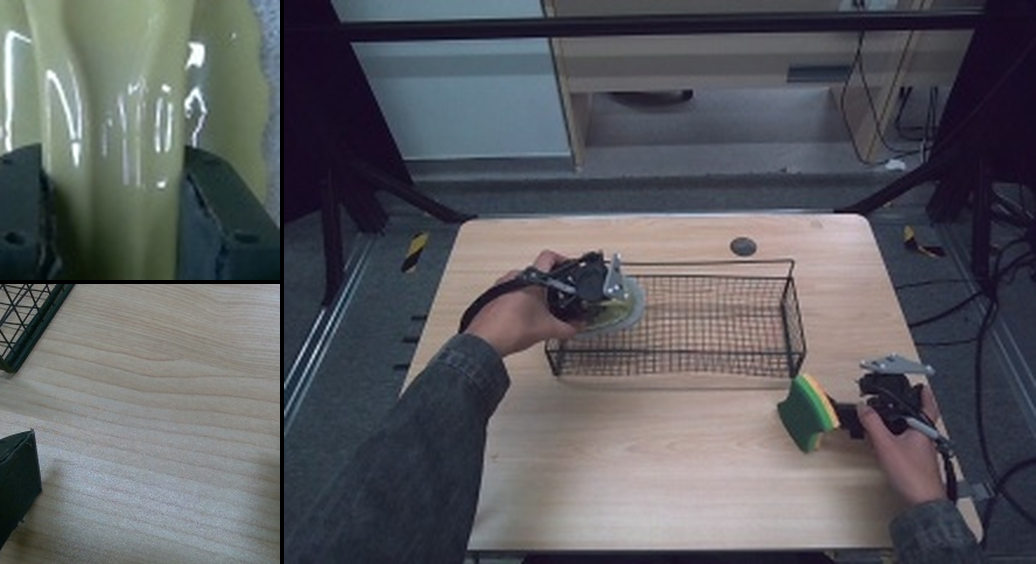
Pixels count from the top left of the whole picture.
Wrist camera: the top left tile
Looking at this photo, what's the depth of the scrubbing brush at x=110, y=37? [cm]

9.2

Tell me the distance between pixel x=211, y=200 and the scrubbing brush at x=110, y=37. [cm]

2.8

Is pixel x=208, y=102 at less than 4.7 cm from the camera?

No.

How far does pixel x=29, y=160 lie from the point of view of this shot? [cm]

9.4

Tell me the distance from the viewpoint to pixel x=12, y=82. [cm]

10.3

Let me know the depth of pixel x=211, y=200. [cm]

8.7

Using depth, how far is pixel x=12, y=82 from pixel x=259, y=259? [cm]

5.0

Estimate how far from the lens pixel x=259, y=259 is. [cm]

7.8

